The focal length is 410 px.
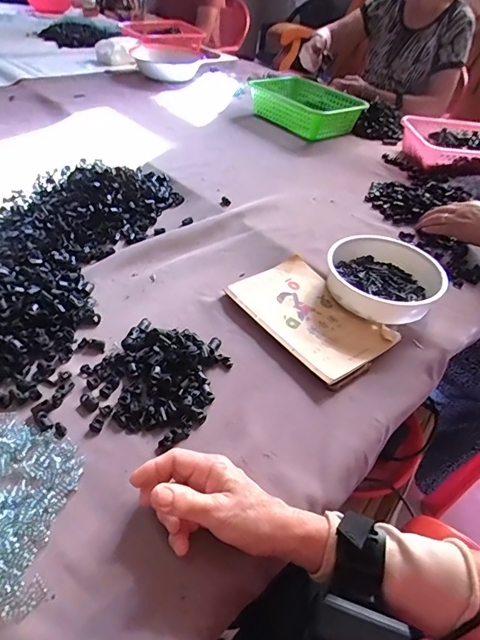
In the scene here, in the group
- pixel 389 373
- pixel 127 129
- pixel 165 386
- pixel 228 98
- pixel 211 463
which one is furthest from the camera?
pixel 228 98

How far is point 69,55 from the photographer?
4.636 ft

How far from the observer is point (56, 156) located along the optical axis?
0.862 metres

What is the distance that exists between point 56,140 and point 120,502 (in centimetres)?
85.3

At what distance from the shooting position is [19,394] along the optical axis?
0.431m

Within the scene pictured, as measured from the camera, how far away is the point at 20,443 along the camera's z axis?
0.393 meters

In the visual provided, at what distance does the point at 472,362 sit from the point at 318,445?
1.674ft

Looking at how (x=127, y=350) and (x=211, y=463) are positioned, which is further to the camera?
(x=127, y=350)

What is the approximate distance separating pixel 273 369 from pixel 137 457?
19.3 cm

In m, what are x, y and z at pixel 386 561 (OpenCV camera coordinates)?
(0.111, 0.184, 0.309)

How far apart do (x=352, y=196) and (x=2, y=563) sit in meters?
0.806

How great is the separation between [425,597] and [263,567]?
4.88 inches

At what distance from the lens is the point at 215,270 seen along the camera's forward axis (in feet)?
2.086

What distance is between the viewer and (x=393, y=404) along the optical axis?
484mm

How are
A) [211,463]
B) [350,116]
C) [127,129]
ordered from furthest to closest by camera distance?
[350,116]
[127,129]
[211,463]

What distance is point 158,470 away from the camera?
342mm

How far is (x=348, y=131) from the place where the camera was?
1.123m

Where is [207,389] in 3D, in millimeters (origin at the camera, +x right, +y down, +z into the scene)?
(-37, 79, 462)

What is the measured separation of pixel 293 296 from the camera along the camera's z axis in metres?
0.592

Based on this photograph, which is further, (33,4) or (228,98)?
(33,4)

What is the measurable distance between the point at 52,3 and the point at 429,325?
8.830ft

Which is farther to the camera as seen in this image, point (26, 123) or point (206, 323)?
point (26, 123)

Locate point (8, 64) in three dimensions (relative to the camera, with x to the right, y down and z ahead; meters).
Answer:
(-0.745, -0.822, 1.308)
